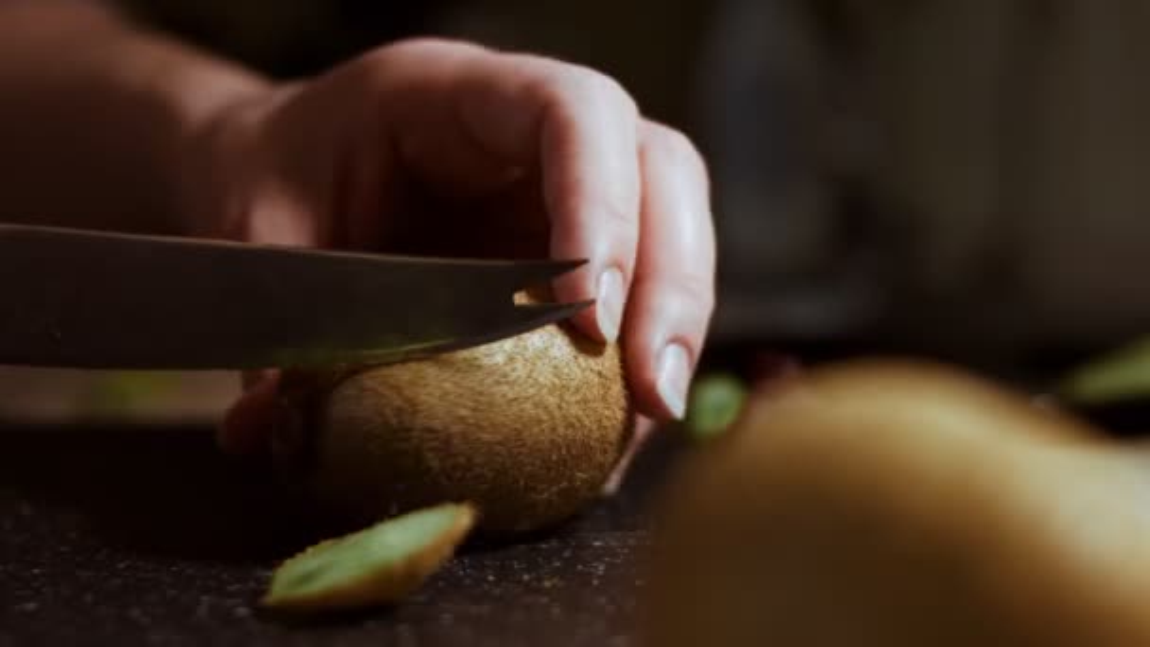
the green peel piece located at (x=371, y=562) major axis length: 0.036 m
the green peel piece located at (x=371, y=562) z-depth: 0.344 m
